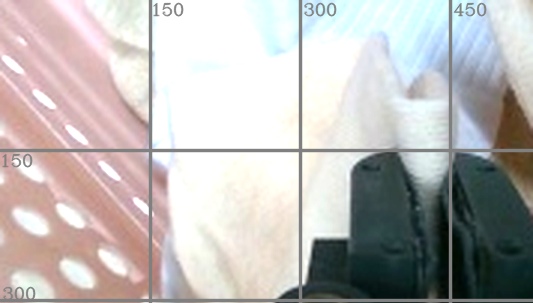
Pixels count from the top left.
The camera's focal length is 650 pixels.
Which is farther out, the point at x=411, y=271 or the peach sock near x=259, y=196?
peach sock near x=259, y=196
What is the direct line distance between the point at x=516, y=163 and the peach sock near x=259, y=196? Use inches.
2.6
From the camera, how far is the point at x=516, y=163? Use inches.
5.9
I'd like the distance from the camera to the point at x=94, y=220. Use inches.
6.6
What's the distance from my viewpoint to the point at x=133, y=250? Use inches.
6.6
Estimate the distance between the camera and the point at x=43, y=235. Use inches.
5.7
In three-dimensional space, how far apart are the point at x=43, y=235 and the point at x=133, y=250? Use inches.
1.1
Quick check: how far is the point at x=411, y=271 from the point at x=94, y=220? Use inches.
4.3
